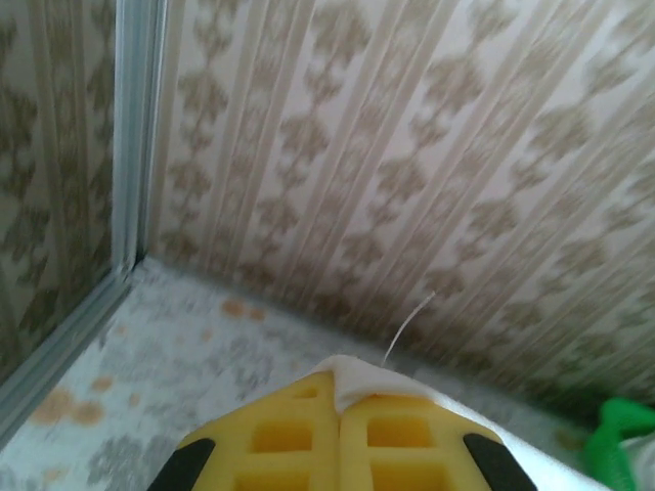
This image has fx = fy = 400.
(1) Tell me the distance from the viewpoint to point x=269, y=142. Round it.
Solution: It's 54 centimeters away.
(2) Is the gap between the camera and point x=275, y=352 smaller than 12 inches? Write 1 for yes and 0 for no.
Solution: 0
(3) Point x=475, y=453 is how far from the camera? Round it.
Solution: 6 centimeters from the camera.
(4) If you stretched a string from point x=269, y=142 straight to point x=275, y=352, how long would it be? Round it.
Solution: 31 centimeters or so.
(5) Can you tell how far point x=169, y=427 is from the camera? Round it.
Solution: About 49 centimeters.
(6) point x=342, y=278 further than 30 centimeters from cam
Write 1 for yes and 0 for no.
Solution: 1
